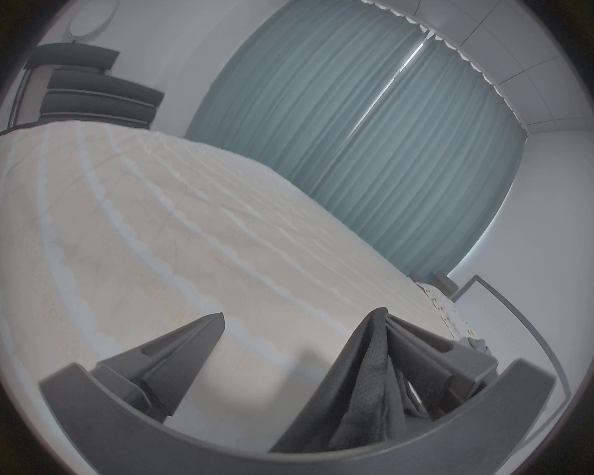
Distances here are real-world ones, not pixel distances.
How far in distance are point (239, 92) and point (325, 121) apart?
38.85 inches

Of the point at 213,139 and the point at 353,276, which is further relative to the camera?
the point at 213,139

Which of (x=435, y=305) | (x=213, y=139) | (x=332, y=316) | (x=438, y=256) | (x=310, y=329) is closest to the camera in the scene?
(x=310, y=329)

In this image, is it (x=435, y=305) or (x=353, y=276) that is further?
(x=435, y=305)

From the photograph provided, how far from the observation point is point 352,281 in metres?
0.347

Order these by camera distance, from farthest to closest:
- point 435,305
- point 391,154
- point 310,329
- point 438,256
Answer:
point 438,256
point 391,154
point 435,305
point 310,329

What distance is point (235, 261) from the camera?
18.1 centimetres

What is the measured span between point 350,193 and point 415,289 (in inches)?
35.82

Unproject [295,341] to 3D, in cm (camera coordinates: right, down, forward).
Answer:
(0.0, 10.3, 14.2)

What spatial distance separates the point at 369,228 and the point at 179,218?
56.20 inches

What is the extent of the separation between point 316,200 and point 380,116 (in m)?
0.944

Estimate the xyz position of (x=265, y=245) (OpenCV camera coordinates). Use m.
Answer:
(-0.049, 0.013, 0.251)

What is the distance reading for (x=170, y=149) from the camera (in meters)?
0.306

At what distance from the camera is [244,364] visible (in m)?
0.097

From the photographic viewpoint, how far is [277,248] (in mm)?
265

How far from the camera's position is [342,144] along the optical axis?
3.984ft

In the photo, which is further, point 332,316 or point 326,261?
point 326,261

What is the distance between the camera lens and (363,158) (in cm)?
120.6

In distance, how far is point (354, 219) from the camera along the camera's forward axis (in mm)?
1367

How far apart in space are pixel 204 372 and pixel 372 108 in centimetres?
170.1

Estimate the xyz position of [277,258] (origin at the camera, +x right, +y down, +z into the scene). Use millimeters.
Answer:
(-28, 33, 243)

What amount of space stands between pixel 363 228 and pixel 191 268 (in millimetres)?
1423

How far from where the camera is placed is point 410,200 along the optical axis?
1.201 m
